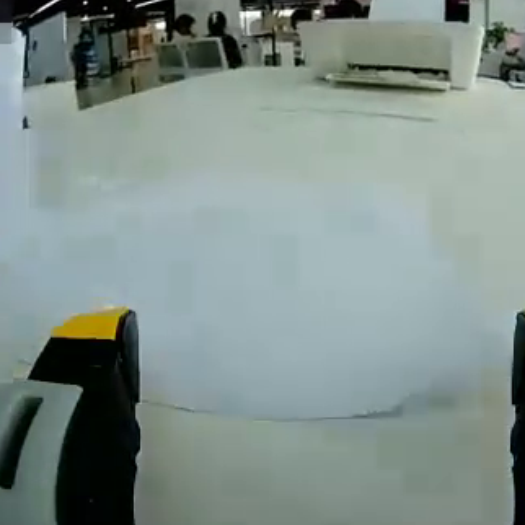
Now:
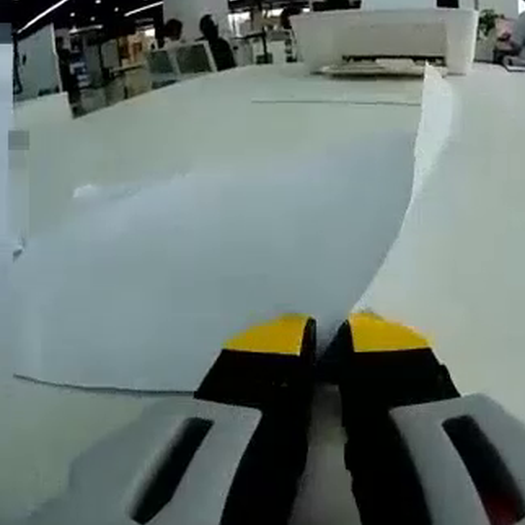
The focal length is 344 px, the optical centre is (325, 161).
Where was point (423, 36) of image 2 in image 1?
[428, 49]
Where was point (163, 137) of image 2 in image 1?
[170, 136]
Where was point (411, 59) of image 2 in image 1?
[415, 71]
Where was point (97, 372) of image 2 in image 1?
hidden
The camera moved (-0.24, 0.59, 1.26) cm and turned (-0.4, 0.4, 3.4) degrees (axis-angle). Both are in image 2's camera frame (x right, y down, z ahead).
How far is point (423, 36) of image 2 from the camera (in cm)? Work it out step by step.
Same point in image 1: (428, 49)
Lens distortion: too large to triangulate
Depth by eye ≈ 69.0 cm
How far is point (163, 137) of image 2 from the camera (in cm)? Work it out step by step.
Same point in image 1: (170, 136)
Lens distortion: too large to triangulate
Depth by eye ≈ 38.8 cm
